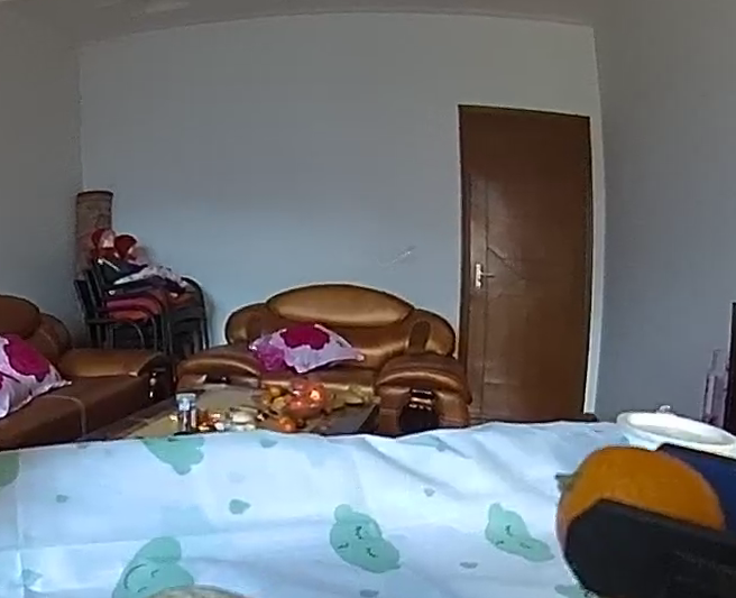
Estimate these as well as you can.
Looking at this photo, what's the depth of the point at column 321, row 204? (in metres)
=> Its depth is about 4.52 m.
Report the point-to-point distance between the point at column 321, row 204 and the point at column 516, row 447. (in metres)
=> Approximately 4.05 m.
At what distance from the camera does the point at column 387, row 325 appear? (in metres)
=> About 4.02 m.
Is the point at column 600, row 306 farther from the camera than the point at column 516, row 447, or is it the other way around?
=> The point at column 600, row 306 lies farther out.
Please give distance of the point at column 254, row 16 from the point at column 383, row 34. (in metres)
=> roughly 0.87 m
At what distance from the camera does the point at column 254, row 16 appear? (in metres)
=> Roughly 4.52 m from the viewpoint.
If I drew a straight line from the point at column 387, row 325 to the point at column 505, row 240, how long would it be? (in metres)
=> It comes to 1.08 m.
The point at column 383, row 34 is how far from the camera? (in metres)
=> Roughly 4.50 m.
